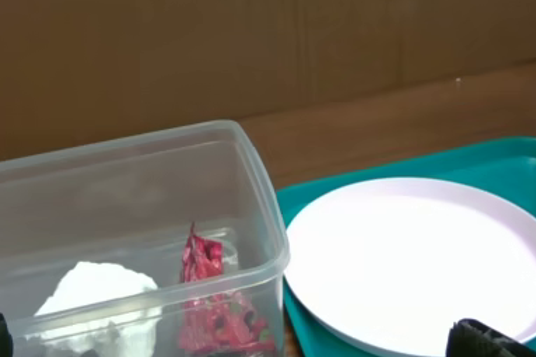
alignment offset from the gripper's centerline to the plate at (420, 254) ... 14.2 cm to the right; 12.8 cm down
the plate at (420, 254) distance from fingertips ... 28.2 cm
